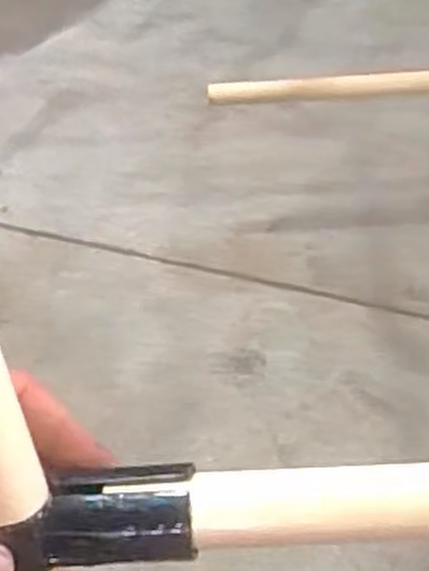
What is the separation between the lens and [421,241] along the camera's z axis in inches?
47.56

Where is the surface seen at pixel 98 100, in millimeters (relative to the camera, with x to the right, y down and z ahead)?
(-198, -317, 1510)

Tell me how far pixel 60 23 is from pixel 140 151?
0.534 m

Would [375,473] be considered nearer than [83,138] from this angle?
Yes

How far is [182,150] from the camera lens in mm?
1394

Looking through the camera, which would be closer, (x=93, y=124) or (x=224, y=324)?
(x=224, y=324)

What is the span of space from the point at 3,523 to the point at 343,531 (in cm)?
11.7

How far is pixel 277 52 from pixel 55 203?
600 mm

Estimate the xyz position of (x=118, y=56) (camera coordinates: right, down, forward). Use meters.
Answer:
(-0.181, -0.433, 1.662)

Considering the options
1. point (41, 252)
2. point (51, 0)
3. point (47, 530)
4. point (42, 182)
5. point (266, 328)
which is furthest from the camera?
point (51, 0)

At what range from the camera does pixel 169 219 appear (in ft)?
4.142

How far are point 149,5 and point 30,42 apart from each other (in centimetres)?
26.2

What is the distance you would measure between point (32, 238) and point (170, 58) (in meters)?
0.589

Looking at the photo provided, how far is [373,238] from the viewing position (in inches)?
47.89

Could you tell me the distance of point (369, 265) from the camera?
3.834 feet

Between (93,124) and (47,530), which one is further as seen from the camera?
(93,124)

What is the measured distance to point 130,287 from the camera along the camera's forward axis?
1.131 meters

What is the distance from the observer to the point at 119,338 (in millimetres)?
1065

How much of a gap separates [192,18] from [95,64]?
0.919ft

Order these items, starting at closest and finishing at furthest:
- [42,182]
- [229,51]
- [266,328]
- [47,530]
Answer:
1. [47,530]
2. [266,328]
3. [42,182]
4. [229,51]

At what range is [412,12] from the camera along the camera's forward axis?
181.0cm

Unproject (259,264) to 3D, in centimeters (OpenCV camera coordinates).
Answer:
(6.2, -2.8, 117.3)

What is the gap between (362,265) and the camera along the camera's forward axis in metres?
1.169
